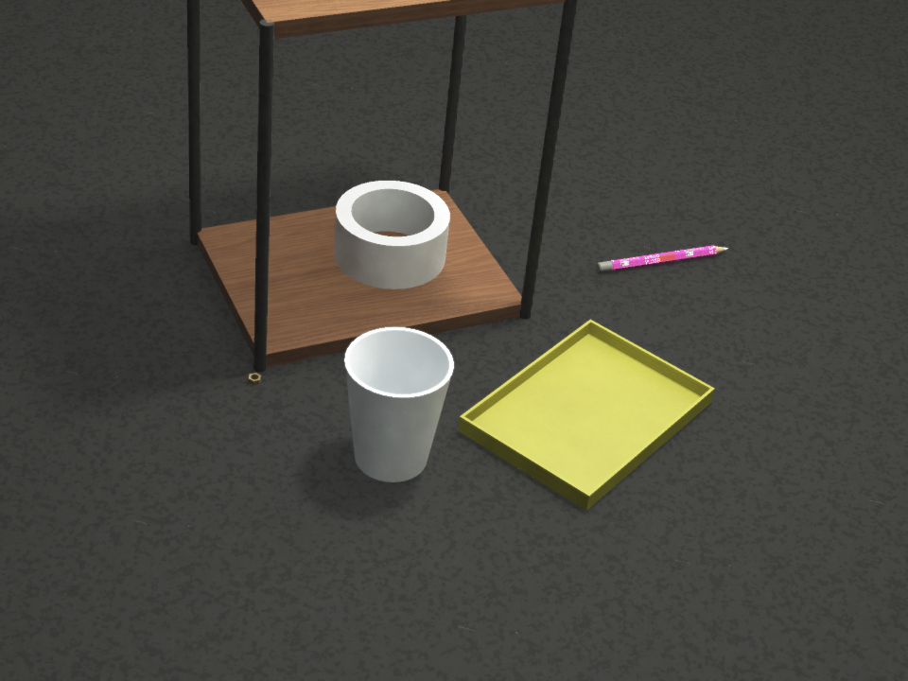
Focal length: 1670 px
distance from camera to the cup at <390, 418>? Answer in m. Digits only. 1.28
Measure pixel <300, 355> to the tray at <586, 412>, straight line. Answer in m. Digits only. 0.25
What depth would a depth sensor at the camera report for the tray at <586, 412>? Answer in m. Digits only. 1.41
How far off is the pencil at <658, 258> from whoever took this picture? Answer in m. Digits only. 1.59
the depth at pixel <300, 355>? Answer in m. Digits only. 1.44
